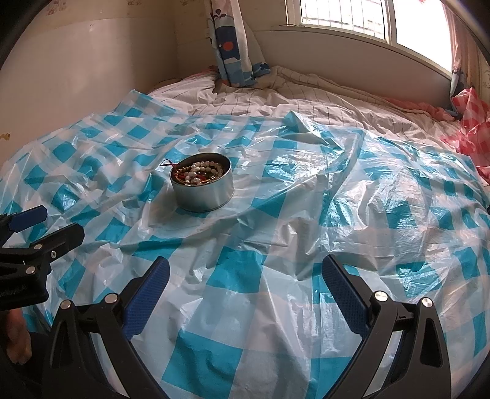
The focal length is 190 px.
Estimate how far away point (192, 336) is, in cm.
12.5
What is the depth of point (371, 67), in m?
0.67
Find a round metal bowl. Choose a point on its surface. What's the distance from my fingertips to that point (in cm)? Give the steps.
Where the fingertips would meet: at (247, 257), depth ≈ 12.9 cm
Round metal bowl: at (211, 195), depth ≈ 26.4 cm
Ahead = object depth − fingertip depth = 26.4 − 12.9 = 13.5 cm
Right of the fingertips ≈ -4.9 cm
Down from the fingertips ≈ -5.0 cm
Straight-line distance = √(ahead² + right² + down²) = √(13.5² + (-4.9)² + (-5.0)²) = 15.2 cm
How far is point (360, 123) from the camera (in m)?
0.55
